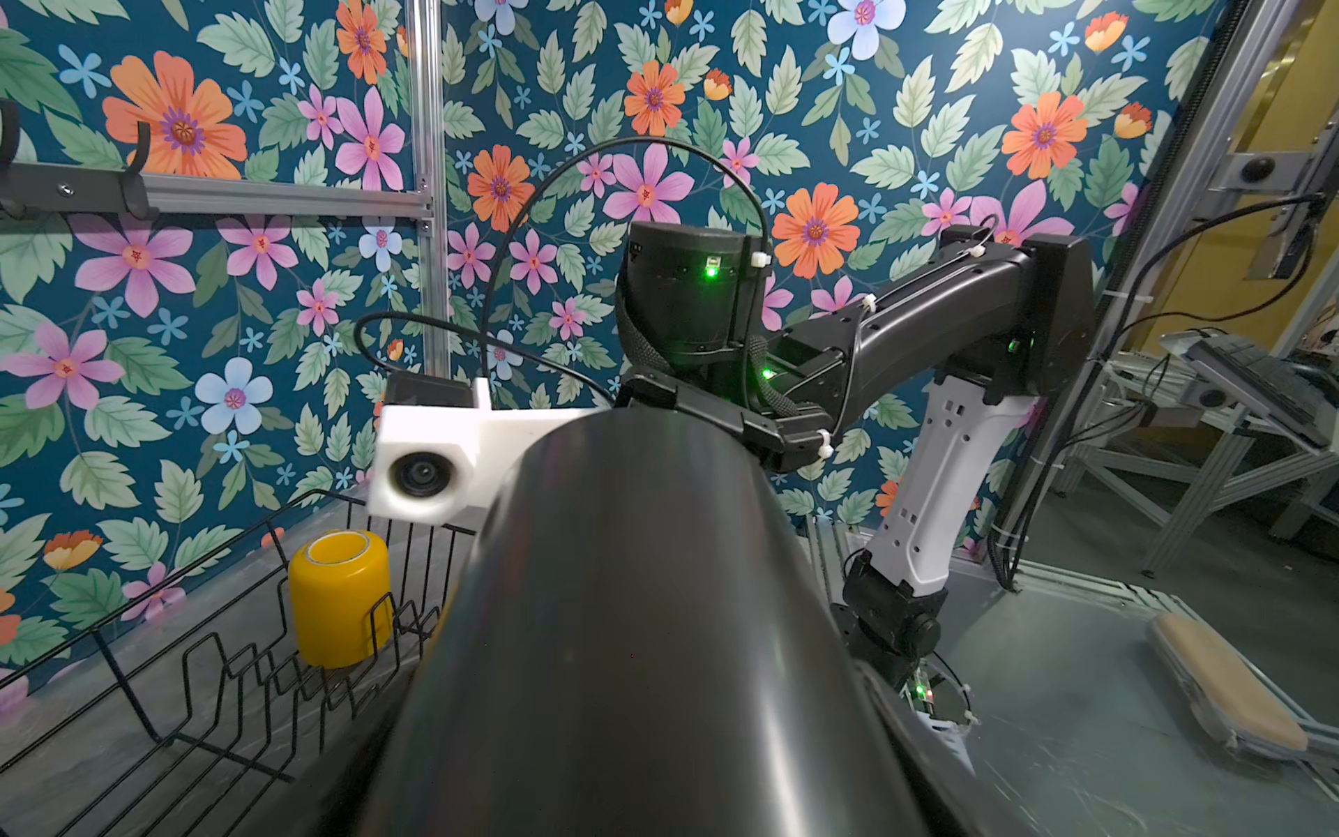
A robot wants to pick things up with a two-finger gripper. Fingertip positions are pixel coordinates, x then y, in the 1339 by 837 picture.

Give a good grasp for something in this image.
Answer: [[282, 596], [394, 566]]

